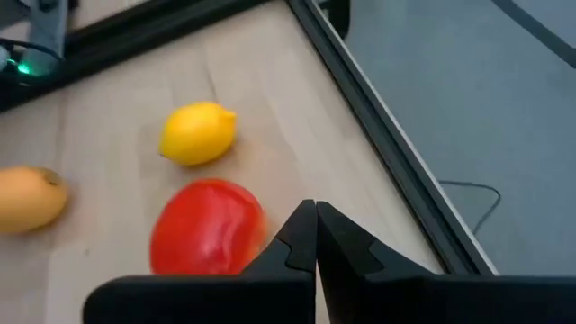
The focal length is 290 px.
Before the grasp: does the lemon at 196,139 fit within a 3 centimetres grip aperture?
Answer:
No.
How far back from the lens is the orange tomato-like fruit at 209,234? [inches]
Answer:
7.0 inches from the camera.
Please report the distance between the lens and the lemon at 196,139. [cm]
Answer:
Around 23.8 centimetres.
